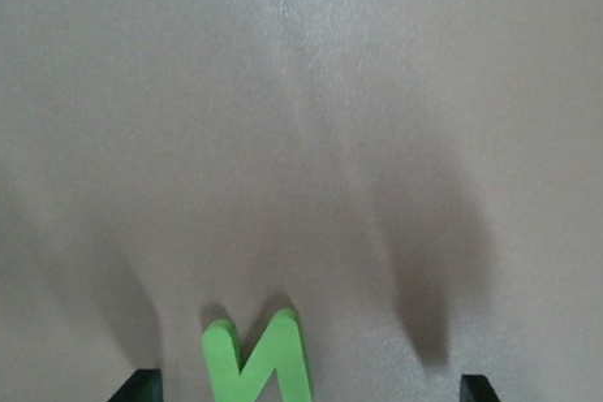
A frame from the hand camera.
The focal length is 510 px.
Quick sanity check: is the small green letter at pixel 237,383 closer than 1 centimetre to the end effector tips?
No
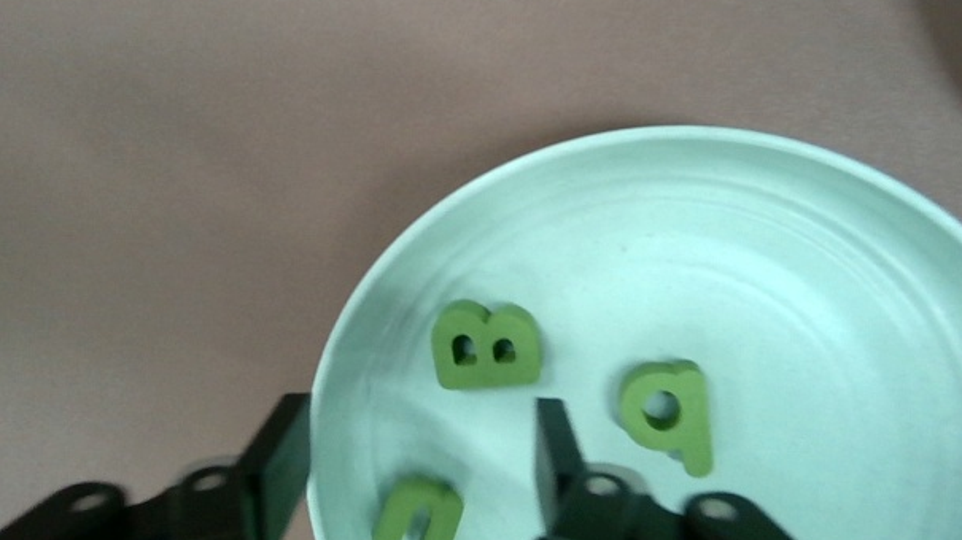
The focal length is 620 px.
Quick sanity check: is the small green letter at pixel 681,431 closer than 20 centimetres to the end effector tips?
Yes
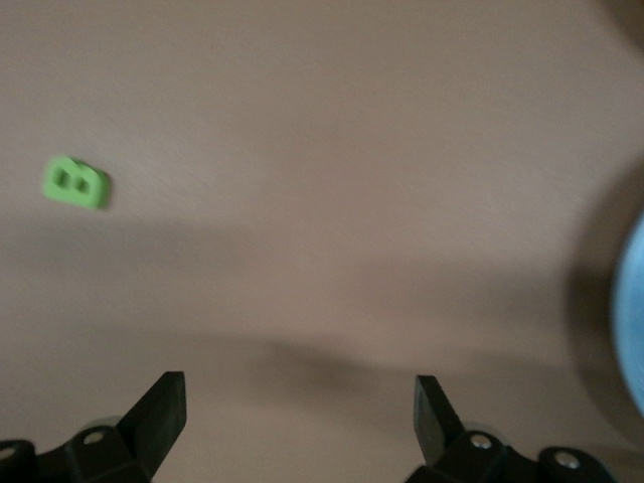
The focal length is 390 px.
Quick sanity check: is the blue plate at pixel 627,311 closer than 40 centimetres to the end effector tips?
Yes
